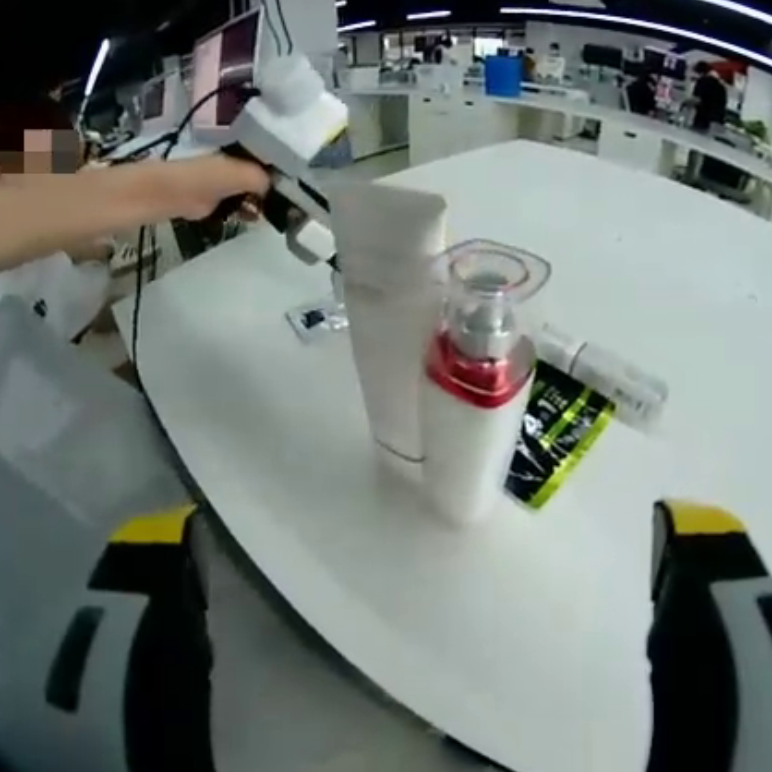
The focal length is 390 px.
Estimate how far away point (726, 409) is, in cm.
26.8
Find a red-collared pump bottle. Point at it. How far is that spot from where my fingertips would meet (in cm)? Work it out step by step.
Where the fingertips would meet: pixel (459, 495), depth ≈ 12.8 cm
Red-collared pump bottle: pixel (477, 377), depth ≈ 13.9 cm
Forward = object depth - fingertip depth = 13.9 - 12.8 = 1.1 cm
Right of the fingertips ≈ 0.7 cm
Down from the fingertips ≈ -4.1 cm
Straight-line distance = √(forward² + right² + down²) = √(1.1² + 0.7² + (-4.1)²) = 4.3 cm
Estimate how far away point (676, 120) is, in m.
2.832
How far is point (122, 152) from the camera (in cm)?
97.3
